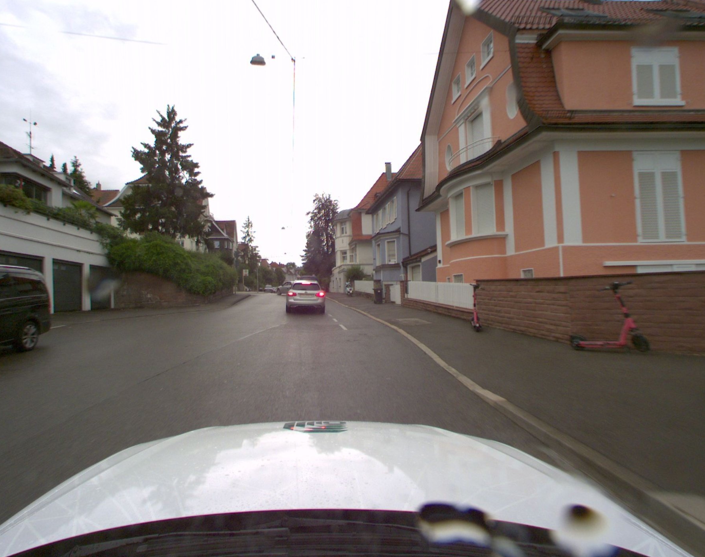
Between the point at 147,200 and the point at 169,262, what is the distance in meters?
9.17

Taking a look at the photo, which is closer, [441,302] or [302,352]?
[302,352]

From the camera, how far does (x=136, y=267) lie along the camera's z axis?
2073cm

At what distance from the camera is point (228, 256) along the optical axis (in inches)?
2159

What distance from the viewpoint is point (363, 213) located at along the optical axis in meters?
41.4

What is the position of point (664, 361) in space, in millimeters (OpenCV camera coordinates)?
(4630, 1224, 6349)

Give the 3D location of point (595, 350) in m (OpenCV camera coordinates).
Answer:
(4.34, 1.28, 7.54)

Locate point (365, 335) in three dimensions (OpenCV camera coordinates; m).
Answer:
(0.30, 1.49, 10.24)

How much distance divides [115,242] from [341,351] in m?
19.6

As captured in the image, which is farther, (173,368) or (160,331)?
(160,331)

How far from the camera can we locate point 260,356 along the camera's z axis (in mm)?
7383

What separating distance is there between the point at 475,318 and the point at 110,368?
915cm

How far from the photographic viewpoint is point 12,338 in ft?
24.2

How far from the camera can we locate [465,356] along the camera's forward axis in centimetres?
730

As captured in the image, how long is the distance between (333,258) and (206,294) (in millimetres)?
31884

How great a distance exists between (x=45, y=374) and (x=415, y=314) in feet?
38.1

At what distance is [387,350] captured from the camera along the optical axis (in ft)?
26.9

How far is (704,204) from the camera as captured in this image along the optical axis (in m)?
12.3

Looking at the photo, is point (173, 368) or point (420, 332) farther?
point (420, 332)

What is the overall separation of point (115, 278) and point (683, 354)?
23813mm

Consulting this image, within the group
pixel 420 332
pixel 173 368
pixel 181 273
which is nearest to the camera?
pixel 173 368

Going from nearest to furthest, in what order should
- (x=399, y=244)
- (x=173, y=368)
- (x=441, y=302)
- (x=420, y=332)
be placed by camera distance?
(x=173, y=368) → (x=420, y=332) → (x=441, y=302) → (x=399, y=244)

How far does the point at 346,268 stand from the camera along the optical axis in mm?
40609
